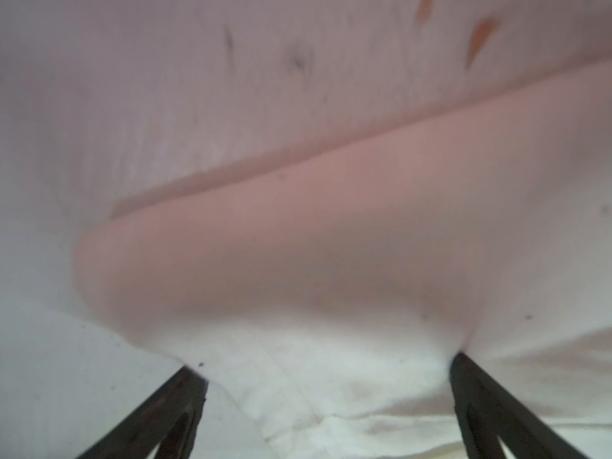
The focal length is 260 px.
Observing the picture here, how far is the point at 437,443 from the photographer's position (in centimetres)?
11.7

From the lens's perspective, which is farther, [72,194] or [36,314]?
[36,314]

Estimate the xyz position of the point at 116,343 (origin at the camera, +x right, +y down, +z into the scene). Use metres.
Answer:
(-0.065, 0.037, 0.097)

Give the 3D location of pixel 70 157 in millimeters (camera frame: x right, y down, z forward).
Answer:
(-53, -15, 63)

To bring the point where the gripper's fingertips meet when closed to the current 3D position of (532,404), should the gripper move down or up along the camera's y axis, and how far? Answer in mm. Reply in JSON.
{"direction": "down", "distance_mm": 20}

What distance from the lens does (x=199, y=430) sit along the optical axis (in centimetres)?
12.6

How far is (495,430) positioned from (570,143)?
0.072m

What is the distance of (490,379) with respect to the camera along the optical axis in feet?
0.247

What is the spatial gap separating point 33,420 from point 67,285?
8.9 cm

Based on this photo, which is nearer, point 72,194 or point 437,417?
point 72,194

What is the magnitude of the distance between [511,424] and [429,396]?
0.041 metres

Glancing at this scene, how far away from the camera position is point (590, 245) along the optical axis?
0.212 ft

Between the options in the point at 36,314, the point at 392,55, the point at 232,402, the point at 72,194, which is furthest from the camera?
the point at 232,402

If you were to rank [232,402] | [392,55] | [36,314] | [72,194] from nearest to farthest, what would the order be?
[392,55], [72,194], [36,314], [232,402]

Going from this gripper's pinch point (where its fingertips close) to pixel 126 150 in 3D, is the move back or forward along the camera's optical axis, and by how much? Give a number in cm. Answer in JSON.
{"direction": "back", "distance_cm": 3.3}

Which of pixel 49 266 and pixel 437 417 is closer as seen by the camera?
pixel 49 266

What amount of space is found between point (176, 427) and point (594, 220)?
0.437 ft

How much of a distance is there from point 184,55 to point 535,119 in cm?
7.3

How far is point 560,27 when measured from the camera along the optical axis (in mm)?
43

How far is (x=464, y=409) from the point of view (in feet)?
0.269

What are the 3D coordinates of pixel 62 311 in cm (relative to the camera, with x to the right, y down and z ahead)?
(-7.7, 2.4, 9.0)

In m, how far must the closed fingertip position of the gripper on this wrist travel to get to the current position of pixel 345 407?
0.023

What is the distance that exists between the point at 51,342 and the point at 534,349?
0.558ft

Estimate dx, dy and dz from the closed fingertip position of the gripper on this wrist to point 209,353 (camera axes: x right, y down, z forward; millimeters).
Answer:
(-40, -10, -3)

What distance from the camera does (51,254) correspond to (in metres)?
0.078

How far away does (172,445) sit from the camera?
0.274ft

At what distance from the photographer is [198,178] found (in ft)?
0.209
